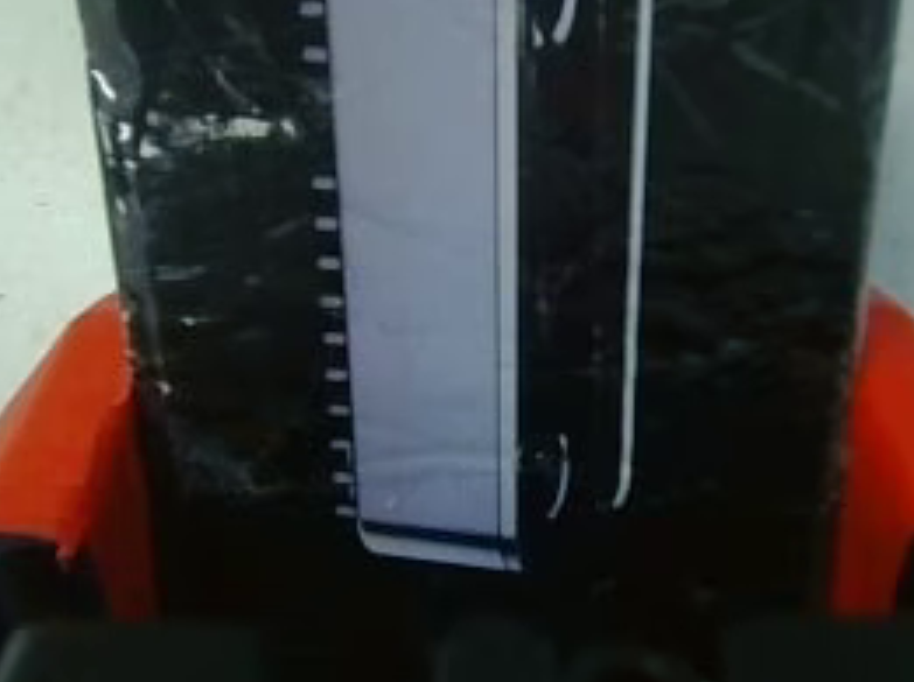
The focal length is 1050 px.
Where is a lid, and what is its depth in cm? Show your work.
Pixel: (488, 36)
Edge pixels: (92, 64), (887, 64)
Apparent size = 887 - 92 = 795 px
True size ~ 6.2 cm
Distance = focal length * true size / apparent size = 1050 * 6.2 / 795 = 8.2 cm
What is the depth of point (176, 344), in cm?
9.2
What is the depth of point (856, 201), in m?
0.085
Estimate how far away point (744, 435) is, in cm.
9.2
